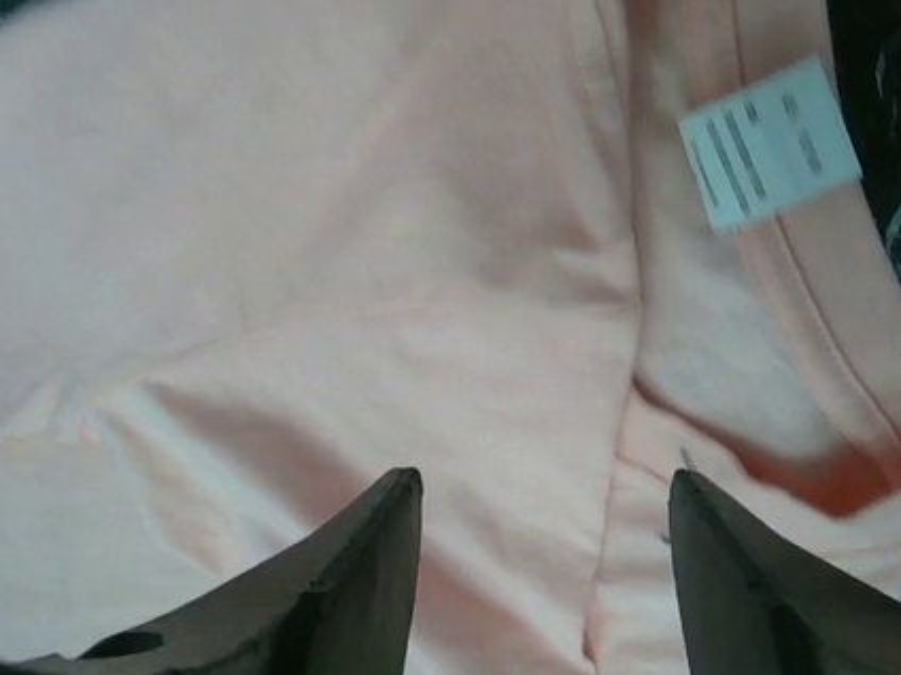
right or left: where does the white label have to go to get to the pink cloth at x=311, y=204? left
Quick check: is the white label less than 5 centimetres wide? yep
